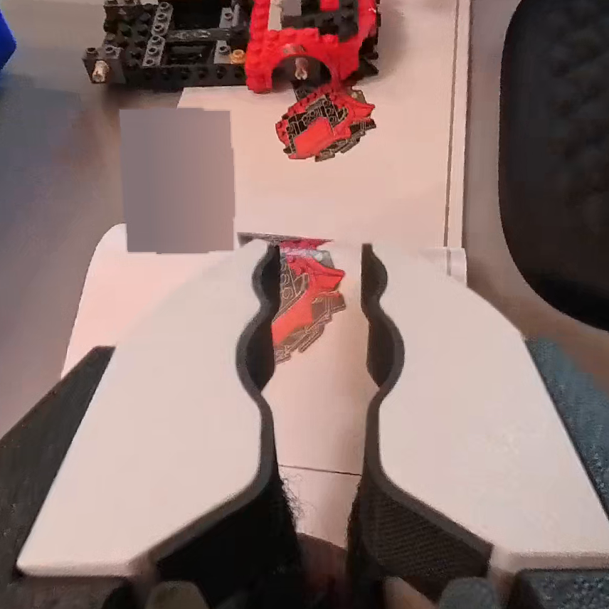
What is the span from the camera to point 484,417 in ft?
0.264

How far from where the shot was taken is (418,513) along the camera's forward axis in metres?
0.069

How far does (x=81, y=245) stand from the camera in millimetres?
226

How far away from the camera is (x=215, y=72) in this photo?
252 mm

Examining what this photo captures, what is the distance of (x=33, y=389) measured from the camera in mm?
198

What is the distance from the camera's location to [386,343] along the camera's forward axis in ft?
0.322

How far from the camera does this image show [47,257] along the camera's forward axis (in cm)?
22.4

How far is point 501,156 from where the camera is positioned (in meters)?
0.220

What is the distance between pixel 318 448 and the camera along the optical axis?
17.6cm
